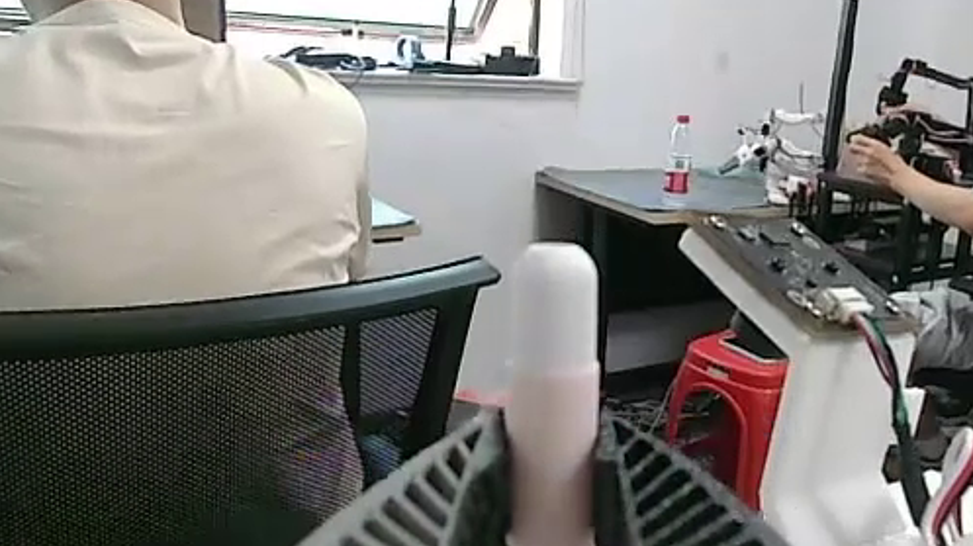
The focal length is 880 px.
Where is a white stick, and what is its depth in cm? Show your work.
Position in the image: (556, 376)
Endpoints: (513, 486), (589, 487)
Apparent span = √((589 − 513)² + (487 − 486)²) = 76 px
True span ≈ 1.1 cm
Distance = focal length × true span / apparent span = 880 × 1.1 / 76 = 12.7 cm
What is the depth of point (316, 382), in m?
0.666
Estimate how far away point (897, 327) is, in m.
0.177
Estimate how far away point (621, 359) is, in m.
2.533
